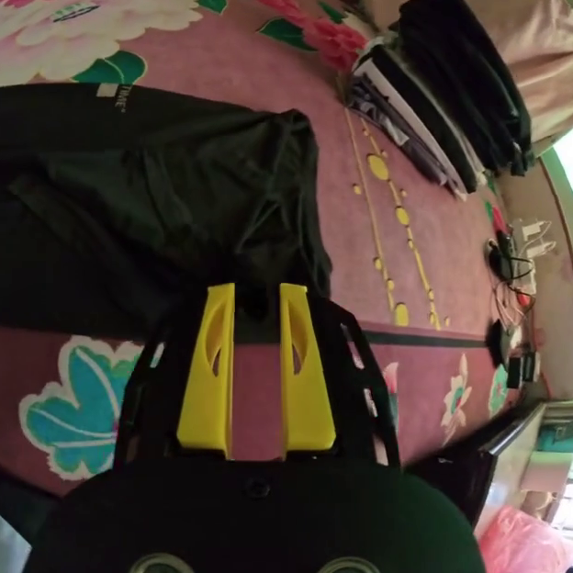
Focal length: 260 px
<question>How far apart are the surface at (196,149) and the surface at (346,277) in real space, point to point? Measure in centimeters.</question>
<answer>About 27.6 cm.</answer>
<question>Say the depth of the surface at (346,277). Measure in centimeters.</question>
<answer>About 37.5 cm.</answer>
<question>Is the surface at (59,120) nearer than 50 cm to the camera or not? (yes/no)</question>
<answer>Yes.</answer>
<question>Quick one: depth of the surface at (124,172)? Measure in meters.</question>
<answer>About 0.248 m.</answer>
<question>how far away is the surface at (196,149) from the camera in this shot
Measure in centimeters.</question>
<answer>About 29.7 cm.</answer>
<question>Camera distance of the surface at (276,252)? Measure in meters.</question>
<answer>About 0.314 m.</answer>
